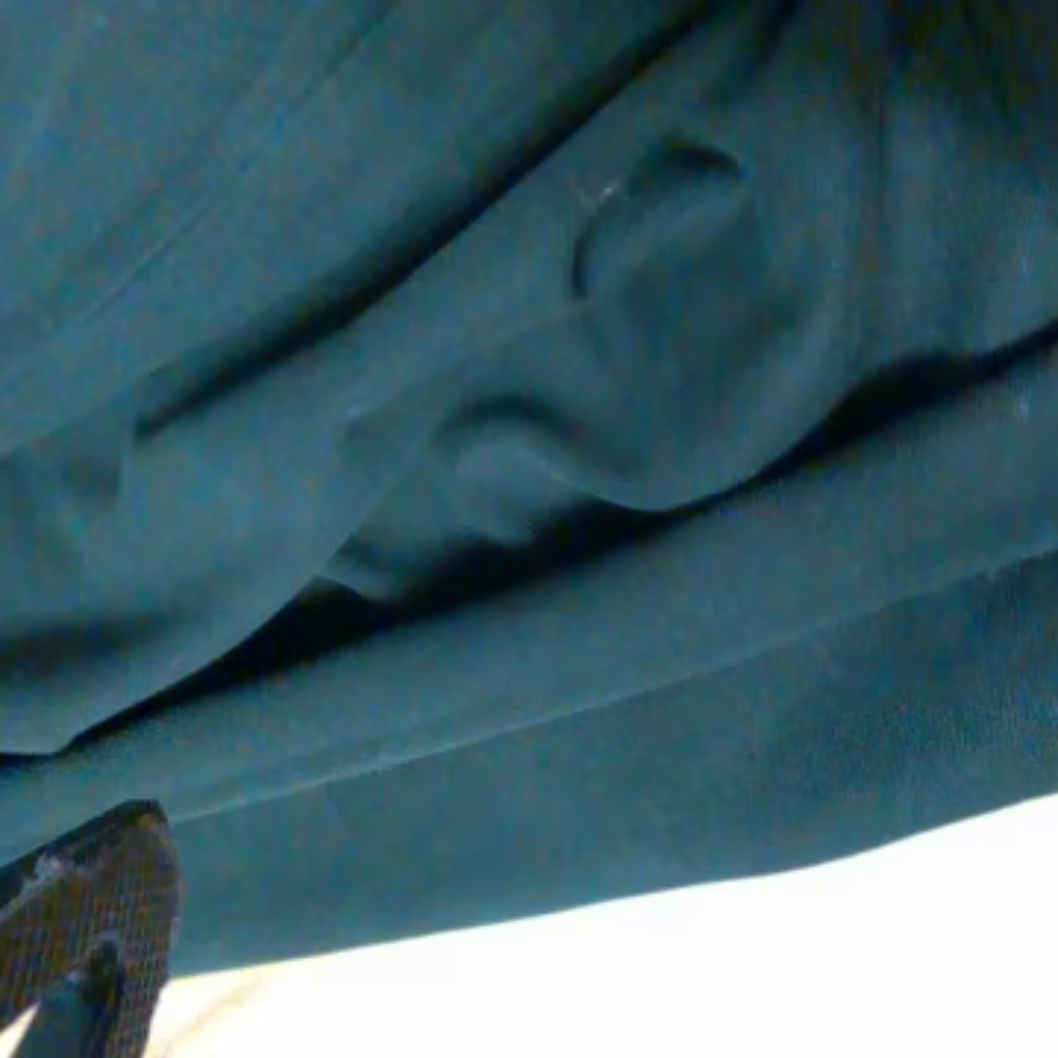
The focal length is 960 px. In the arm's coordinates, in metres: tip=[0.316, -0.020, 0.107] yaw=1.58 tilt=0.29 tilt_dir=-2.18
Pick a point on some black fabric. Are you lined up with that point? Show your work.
Black fabric: pixel (568, 451)
Going straight down, the gripper lands at: (761, 566)
Error right in the picture ≈ -0.043 m
Error up in the picture ≈ 0.020 m
Picture right, in the arm's axes = (cos(yaw), sin(yaw)) = (cos(1.58), sin(1.58)) = (-0.009, 1.000)
Picture up, in the arm's axes = (-sin(yaw), cos(yaw)) = (-1.000, -0.009)
Move = error right × picture right + error up × picture up = -0.043 × (-0.009, 1.000) + 0.020 × (-1.000, -0.009) = (-0.020, -0.043) m
Target = tip + move = (0.316, -0.020) + (-0.020, -0.043) = (0.296, -0.063) m
Distance to move = √((-0.020)² + (-0.043)²) = 0.047 m
Lined up (within 0.02 m)? 0.047 ≥ 0.02, so no
